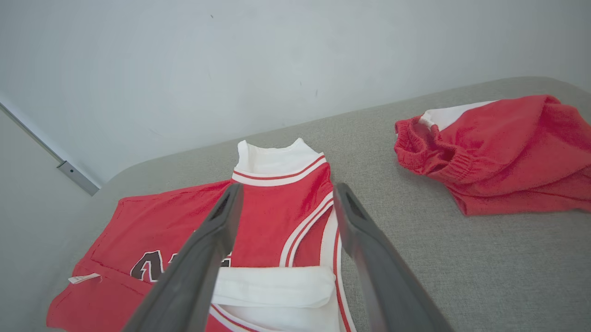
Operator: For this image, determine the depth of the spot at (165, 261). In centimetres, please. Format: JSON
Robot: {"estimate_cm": 28.8}
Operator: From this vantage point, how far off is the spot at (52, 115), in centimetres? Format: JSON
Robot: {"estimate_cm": 77.9}
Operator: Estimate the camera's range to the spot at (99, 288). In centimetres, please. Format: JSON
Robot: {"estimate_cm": 29.3}
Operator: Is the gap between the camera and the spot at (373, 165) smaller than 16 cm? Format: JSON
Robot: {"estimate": false}
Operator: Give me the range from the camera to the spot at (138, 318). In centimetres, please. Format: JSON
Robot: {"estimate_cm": 5.2}
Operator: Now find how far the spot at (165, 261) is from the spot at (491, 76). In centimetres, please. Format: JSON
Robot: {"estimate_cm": 72.9}
